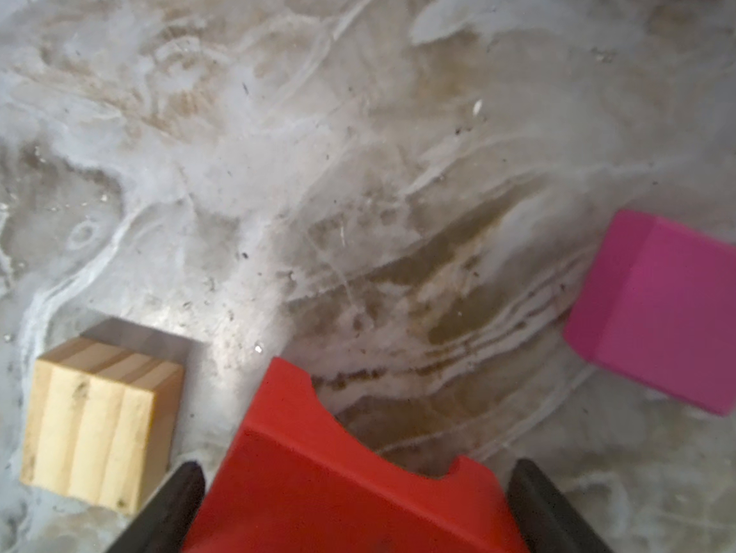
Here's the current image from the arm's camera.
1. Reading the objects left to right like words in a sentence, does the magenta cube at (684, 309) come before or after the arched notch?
after
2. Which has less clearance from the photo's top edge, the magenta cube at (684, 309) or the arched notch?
the magenta cube
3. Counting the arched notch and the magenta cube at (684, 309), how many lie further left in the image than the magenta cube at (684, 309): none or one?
one
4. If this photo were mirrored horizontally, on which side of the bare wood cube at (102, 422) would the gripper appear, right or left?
left
